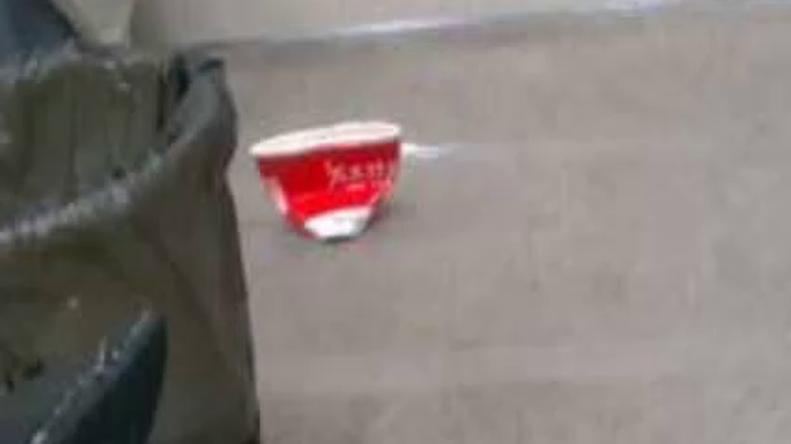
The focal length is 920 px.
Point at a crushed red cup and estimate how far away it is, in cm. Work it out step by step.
Pixel: (329, 175)
Endpoints: (270, 194), (398, 170)
Apparent size = sqrt((398 - 270)^2 + (194 - 170)^2) = 130 px
Physical size ≈ 13.5 cm
Depth = focal length * physical size / apparent size = 920 * 13.5 / 130 = 95.5 cm
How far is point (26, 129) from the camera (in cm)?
58.1
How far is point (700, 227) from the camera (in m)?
0.910
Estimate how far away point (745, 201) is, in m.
0.942
